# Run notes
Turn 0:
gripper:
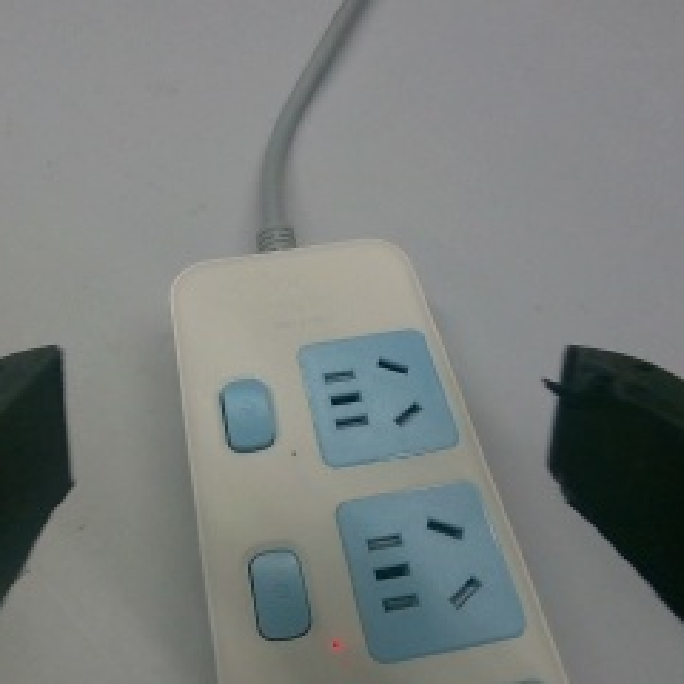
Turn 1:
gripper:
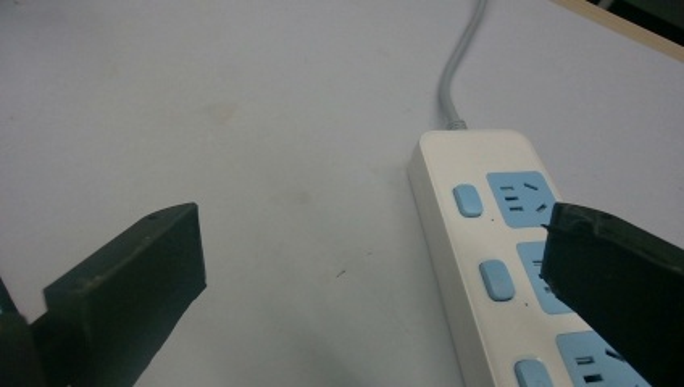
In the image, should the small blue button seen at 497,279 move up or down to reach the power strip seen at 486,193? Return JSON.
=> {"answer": "up"}
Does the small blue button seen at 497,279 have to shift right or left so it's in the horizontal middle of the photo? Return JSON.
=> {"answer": "left"}
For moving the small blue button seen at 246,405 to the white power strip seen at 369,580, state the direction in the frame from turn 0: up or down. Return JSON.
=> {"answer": "down"}
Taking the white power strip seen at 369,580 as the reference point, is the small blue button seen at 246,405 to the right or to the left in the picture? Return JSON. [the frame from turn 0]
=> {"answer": "left"}
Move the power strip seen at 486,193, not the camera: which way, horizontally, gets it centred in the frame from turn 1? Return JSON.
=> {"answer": "left"}
